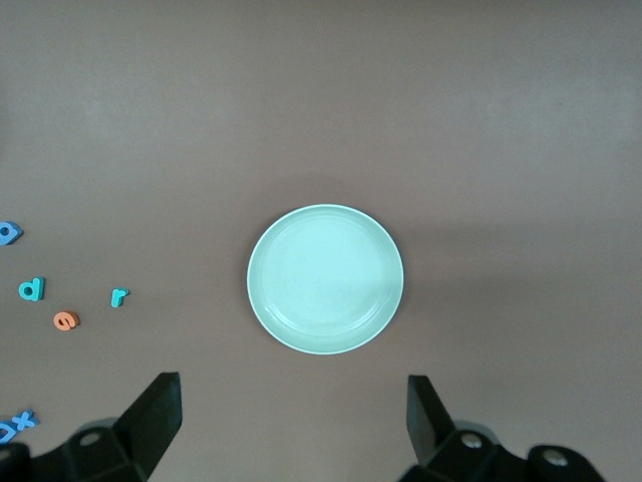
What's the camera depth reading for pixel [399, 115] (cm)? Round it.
about 48 cm

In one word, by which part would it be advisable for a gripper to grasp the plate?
Rim

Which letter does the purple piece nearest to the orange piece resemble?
The piece nearest to the orange one is blue rather than purple, and it resembles a lowercase "d" or "a".

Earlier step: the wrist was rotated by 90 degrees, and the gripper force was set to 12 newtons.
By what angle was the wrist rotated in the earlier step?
The wrist was rotated by 90 degrees.

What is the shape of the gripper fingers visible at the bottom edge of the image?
Angular and tapered

